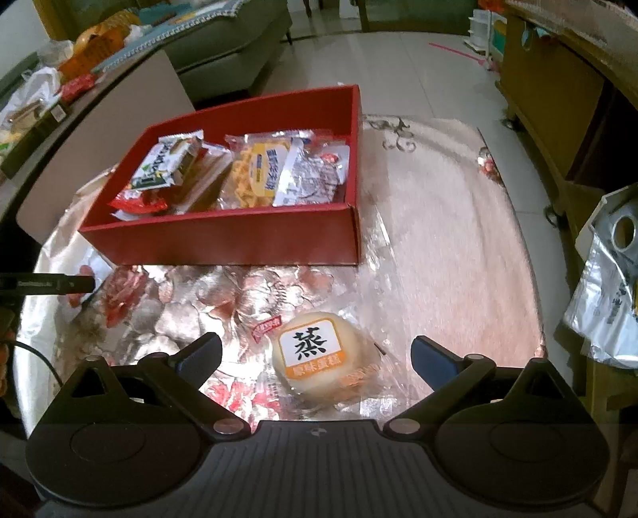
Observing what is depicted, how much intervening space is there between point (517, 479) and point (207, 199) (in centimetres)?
30.4

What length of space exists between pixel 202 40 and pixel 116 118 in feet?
1.248

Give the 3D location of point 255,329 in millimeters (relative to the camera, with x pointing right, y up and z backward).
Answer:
(-49, -47, -227)

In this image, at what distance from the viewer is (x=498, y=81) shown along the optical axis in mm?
606

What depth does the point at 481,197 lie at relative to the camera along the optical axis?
251mm

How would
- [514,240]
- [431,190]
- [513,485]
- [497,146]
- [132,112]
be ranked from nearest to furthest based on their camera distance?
[513,485] < [514,240] < [431,190] < [132,112] < [497,146]

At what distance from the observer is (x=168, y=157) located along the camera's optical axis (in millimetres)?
243

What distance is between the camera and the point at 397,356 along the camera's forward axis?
19.9 cm

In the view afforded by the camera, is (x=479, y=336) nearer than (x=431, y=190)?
Yes

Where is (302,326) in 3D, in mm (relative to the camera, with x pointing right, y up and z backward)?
(-10, -35, -180)

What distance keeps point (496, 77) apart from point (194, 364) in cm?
135.2

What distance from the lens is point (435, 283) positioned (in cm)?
22.0

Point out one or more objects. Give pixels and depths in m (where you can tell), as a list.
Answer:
- sofa (223,43): 0.640 m
- round wrapped steamed cake (323,356): 0.167 m
- silver bag (606,302)
- red box (239,238): 0.220 m
- wooden cabinet (558,99)
- shiny floral cloth (438,238): 0.239 m

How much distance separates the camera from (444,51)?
1.033m

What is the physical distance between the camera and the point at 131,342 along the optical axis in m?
0.240

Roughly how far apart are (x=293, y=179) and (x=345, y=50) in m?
1.365

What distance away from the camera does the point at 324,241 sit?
0.213 metres

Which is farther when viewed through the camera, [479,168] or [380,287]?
[479,168]
